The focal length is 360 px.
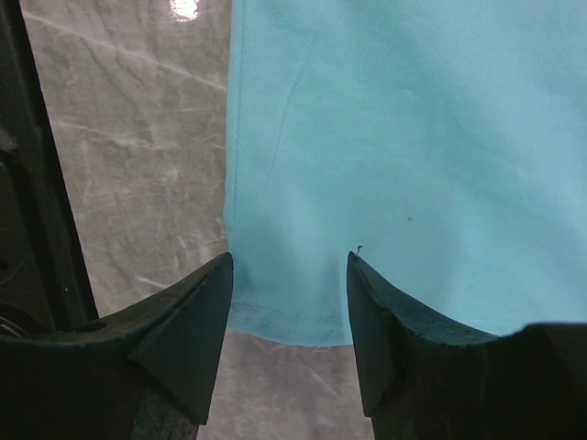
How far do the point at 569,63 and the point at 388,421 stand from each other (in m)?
0.164

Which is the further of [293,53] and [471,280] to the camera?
[471,280]

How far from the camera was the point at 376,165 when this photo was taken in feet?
0.537

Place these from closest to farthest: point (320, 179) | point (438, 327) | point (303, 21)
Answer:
point (438, 327) < point (303, 21) < point (320, 179)

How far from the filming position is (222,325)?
130mm

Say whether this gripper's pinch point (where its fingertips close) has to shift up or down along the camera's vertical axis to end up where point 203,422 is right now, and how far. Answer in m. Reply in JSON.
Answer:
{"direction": "down", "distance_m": 0.043}

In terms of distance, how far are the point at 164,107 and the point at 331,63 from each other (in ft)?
0.239

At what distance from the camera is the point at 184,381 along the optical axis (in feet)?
0.295

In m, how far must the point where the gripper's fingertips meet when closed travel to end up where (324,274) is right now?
0.035

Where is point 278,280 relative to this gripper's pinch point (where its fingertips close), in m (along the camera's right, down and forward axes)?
(-0.006, 0.012, 0.029)

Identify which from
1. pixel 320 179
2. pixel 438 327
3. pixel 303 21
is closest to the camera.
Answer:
pixel 438 327

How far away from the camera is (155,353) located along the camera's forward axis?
0.238 ft

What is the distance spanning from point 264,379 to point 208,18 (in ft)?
0.587

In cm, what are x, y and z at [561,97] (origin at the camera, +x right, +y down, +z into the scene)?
(11.5, -5.3, 15.7)

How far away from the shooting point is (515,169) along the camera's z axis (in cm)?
16.7

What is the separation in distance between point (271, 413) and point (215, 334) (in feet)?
0.380

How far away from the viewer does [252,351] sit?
7.59 inches

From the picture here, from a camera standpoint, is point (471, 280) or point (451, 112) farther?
point (471, 280)

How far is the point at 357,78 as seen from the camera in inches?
5.98

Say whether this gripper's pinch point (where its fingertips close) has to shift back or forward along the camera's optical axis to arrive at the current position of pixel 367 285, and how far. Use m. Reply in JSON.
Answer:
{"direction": "back", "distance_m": 0.043}

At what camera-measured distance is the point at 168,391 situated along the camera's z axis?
80 mm

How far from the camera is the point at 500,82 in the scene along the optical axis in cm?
15.5

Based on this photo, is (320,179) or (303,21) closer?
(303,21)

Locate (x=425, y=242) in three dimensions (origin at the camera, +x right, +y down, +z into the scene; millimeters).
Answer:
(61, 12, 177)

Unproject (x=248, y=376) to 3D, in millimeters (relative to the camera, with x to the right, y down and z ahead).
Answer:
(-29, 87, 198)

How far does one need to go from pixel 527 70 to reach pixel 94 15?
0.591ft

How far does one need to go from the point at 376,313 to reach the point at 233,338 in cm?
12.2
